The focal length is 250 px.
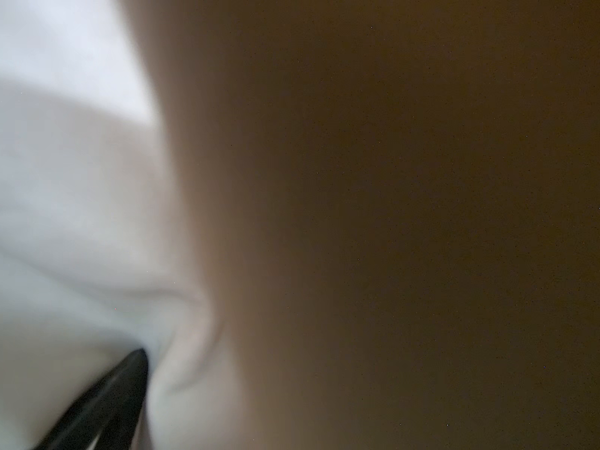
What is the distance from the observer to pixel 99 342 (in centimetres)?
8.7

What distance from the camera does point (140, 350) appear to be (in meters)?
0.086

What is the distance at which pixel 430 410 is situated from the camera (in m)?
0.080

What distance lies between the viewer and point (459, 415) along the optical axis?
2.72 inches

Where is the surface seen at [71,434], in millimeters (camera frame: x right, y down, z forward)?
(-55, 48, 56)

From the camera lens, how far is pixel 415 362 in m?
0.121

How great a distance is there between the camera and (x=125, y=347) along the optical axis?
0.088m

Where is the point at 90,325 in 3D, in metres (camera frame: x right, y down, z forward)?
(-0.079, 0.035, 0.087)

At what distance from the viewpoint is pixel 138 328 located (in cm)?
8.9

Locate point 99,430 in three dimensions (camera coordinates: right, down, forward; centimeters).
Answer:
(-5.6, 5.4, 6.5)

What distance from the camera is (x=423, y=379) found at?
82 mm

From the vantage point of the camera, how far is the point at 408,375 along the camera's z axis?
0.090 metres
